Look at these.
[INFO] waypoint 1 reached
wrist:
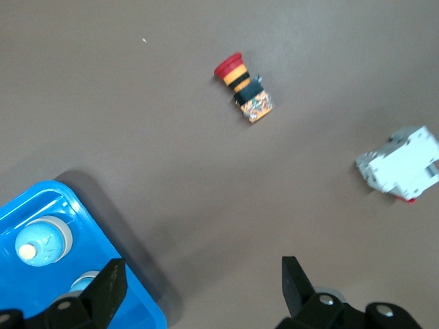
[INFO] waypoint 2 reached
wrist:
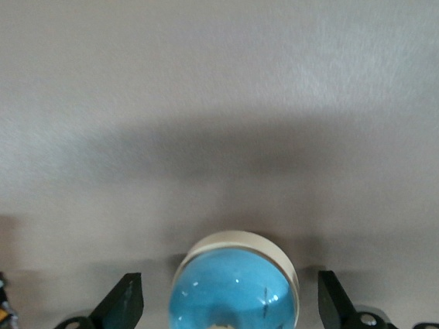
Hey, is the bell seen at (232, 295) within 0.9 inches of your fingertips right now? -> no
